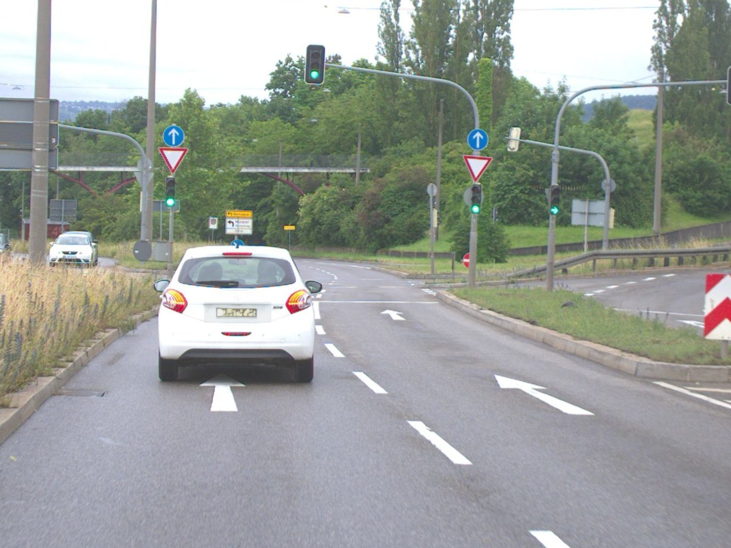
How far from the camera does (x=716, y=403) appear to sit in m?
18.1

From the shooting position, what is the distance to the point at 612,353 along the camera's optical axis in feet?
80.0

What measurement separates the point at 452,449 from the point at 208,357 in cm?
569

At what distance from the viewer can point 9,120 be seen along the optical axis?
1601 inches

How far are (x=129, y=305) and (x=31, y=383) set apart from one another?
1277cm

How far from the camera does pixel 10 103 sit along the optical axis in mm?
40590

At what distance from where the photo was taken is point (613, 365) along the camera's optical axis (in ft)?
76.1

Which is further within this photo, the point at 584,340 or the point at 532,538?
the point at 584,340

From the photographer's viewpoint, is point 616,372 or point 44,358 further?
point 616,372

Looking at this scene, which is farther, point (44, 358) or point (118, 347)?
point (118, 347)

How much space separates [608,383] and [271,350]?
3.85 m

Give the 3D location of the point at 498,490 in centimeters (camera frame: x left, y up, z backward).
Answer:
(-83, -134, -1169)

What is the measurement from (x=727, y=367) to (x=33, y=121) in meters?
22.8

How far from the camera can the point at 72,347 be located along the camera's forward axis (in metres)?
21.1

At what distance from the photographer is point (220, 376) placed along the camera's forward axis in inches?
793

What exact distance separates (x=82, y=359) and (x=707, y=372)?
22.8ft

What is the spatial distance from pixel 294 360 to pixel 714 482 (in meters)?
7.84

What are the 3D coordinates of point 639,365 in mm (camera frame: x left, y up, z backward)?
(-3292, -1094, -22608)

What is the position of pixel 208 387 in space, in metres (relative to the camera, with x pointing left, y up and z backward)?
(1.57, -1.13, -18.68)

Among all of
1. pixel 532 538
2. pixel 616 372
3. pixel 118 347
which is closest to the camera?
pixel 532 538

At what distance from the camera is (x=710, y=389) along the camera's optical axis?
770 inches

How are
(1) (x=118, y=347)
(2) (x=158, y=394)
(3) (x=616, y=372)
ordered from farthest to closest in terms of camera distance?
(1) (x=118, y=347) > (3) (x=616, y=372) > (2) (x=158, y=394)

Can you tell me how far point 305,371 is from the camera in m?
21.4
